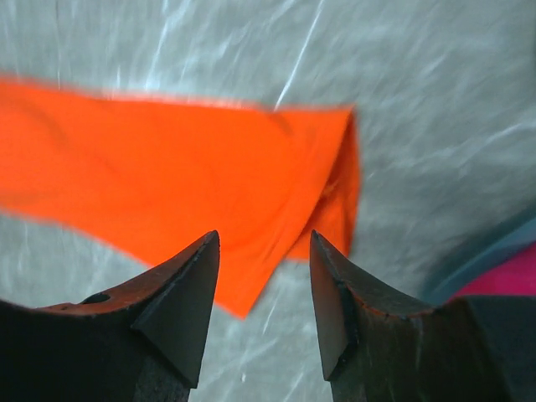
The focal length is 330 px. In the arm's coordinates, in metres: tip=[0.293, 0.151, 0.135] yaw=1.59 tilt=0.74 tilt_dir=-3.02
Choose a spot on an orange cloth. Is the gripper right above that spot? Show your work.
Orange cloth: at (146, 175)
Spot straight below the gripper: (283, 203)
Error right in the image ≈ -0.117 m
Error up in the image ≈ 0.021 m
Image right, in the arm's axes = (cos(yaw), sin(yaw)) = (cos(1.59), sin(1.59)) = (-0.019, 1.000)
Image up, in the arm's axes = (-sin(yaw), cos(yaw)) = (-1.000, -0.019)
Move = error right * image right + error up * image up = -0.117 * (-0.019, 1.000) + 0.021 * (-1.000, -0.019) = (-0.019, -0.117) m
Goal = tip + move = (0.293, 0.151) + (-0.019, -0.117) = (0.274, 0.034) m
Length of the move = sqrt((-0.019)^2 + (-0.117)^2) = 0.119 m
Lined up (within 0.02 m)? 0.119 >= 0.02, so no
